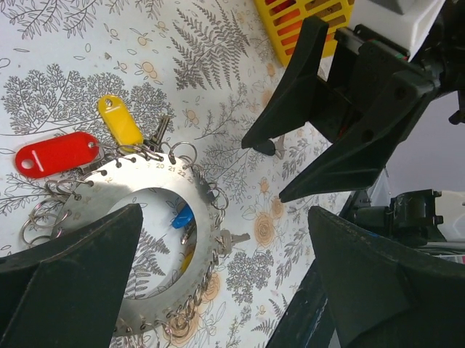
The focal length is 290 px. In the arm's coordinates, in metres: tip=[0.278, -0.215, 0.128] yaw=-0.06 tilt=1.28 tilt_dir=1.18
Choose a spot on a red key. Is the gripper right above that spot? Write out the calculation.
Red key: at (39, 159)
Going straight down, the gripper lands at: (122, 223)
Error right in the image: about -0.065 m
Error up in the image: about 0.035 m
Image right, in the arm's axes = (cos(yaw), sin(yaw)) = (cos(-0.06), sin(-0.06)) = (0.998, -0.060)
Image up, in the arm's axes = (-sin(yaw), cos(yaw)) = (0.060, 0.998)
Move = error right * image right + error up * image up = -0.065 * (0.998, -0.060) + 0.035 * (0.060, 0.998) = (-0.063, 0.039) m
Goal = tip + move = (0.278, -0.215) + (-0.063, 0.039) = (0.215, -0.176) m
Length of the move = sqrt((-0.063)^2 + 0.039^2) = 0.074 m
Lined up (within 0.02 m)? 0.074 >= 0.02, so no
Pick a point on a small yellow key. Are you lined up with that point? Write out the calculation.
Small yellow key: at (113, 112)
Going straight down, the gripper lands at: (122, 223)
Error right in the image: about -0.020 m
Error up in the image: about 0.086 m
Image right, in the arm's axes = (cos(yaw), sin(yaw)) = (cos(-0.06), sin(-0.06)) = (0.998, -0.060)
Image up, in the arm's axes = (-sin(yaw), cos(yaw)) = (0.060, 0.998)
Move = error right * image right + error up * image up = -0.020 * (0.998, -0.060) + 0.086 * (0.060, 0.998) = (-0.015, 0.087) m
Goal = tip + move = (0.278, -0.215) + (-0.015, 0.087) = (0.263, -0.128) m
Length of the move = sqrt((-0.015)^2 + 0.087^2) = 0.088 m
Lined up (within 0.02 m)? 0.088 >= 0.02, so no
